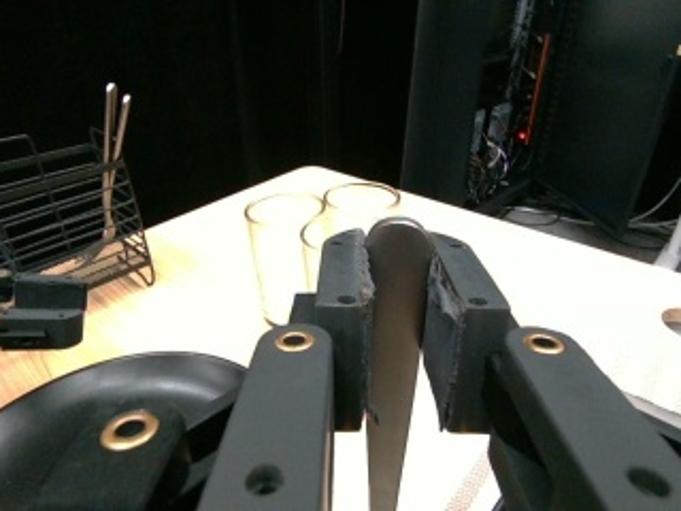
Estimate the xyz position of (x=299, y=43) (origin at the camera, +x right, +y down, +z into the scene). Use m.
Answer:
(-0.132, -0.678, 1.478)

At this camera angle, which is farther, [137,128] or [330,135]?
[330,135]

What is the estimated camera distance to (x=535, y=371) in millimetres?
64

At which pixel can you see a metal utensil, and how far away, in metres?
(394,320), 0.111 metres

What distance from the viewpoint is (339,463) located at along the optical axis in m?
0.291

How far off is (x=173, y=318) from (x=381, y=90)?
1.215 meters

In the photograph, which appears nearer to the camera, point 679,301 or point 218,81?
point 679,301

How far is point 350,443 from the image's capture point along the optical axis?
303 mm

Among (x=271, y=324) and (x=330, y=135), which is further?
(x=330, y=135)

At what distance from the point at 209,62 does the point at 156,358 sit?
1.184m

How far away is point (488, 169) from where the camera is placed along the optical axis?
5.919 ft

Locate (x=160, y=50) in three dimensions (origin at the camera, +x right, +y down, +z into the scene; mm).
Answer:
(-464, -531, 1202)

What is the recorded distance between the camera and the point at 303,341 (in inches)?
2.85

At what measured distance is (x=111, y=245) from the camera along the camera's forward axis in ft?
1.758

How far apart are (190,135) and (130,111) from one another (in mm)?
179

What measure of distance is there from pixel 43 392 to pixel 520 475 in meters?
0.328

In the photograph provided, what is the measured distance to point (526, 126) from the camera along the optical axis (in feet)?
6.289

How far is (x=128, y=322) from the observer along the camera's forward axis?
0.422m
